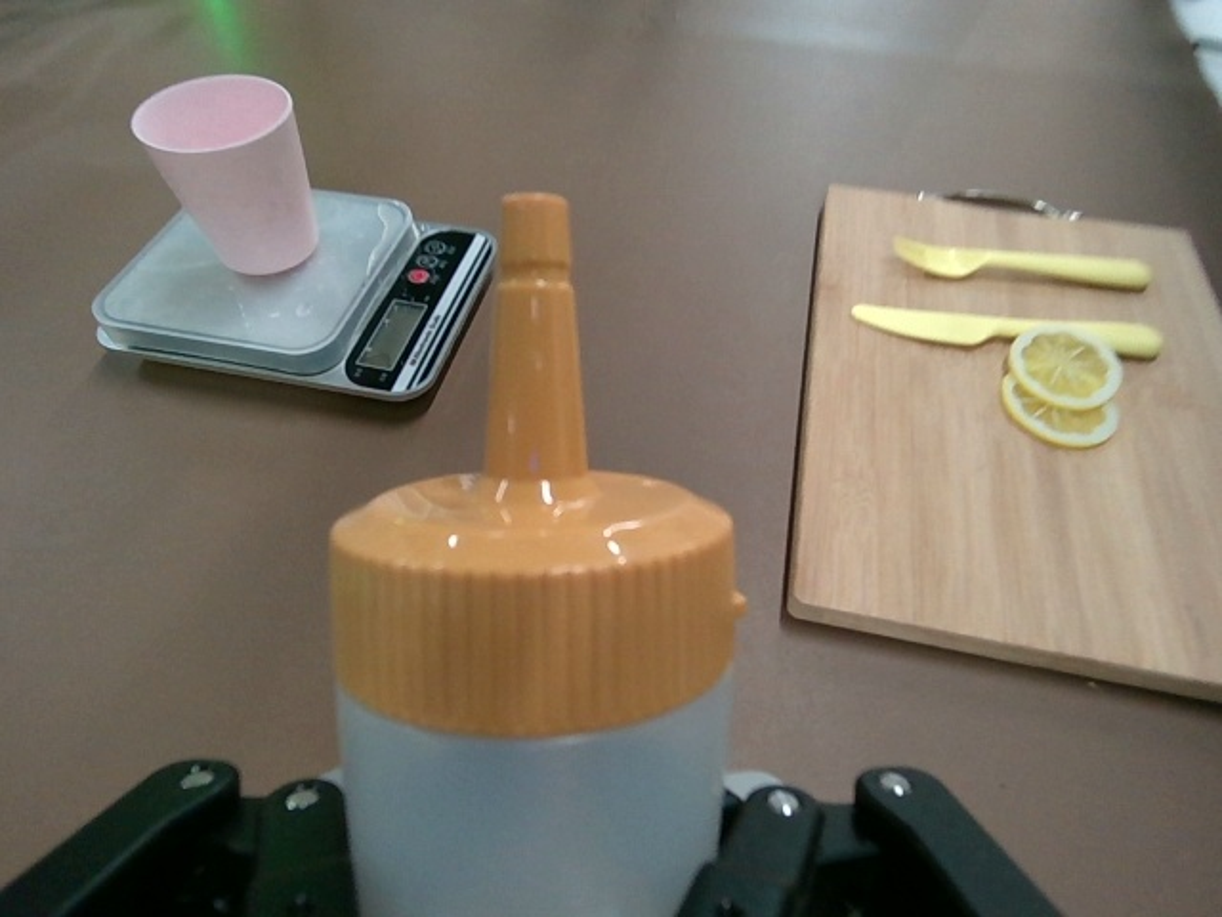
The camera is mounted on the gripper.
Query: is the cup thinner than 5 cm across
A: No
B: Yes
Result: A: No
